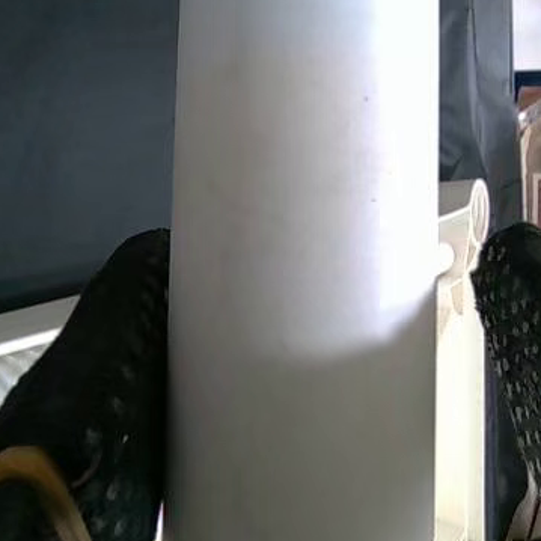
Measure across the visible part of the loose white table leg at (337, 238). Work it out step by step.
Actual span ≈ 3.4 cm
Opposite edges: (173, 234), (437, 241)
Span in the image = sqrt((437 - 173)^2 + (241 - 234)^2) = 264 px
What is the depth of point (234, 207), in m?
0.07
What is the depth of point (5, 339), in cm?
15.0
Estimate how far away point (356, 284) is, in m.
0.07
